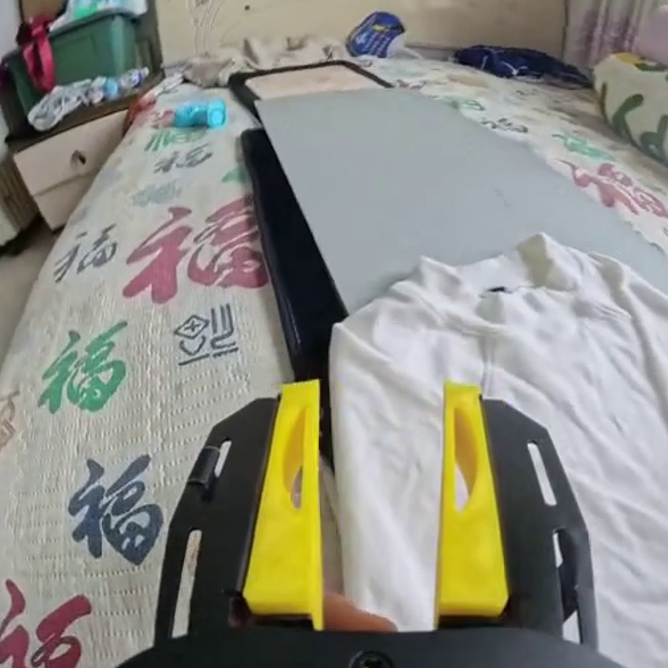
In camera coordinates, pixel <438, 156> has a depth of 89 cm.
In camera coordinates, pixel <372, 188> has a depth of 76 cm.
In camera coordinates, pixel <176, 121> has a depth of 127 cm.
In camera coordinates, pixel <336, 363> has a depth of 42 cm.
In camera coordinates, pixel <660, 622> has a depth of 20 cm.
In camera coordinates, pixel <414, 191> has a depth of 75 cm.
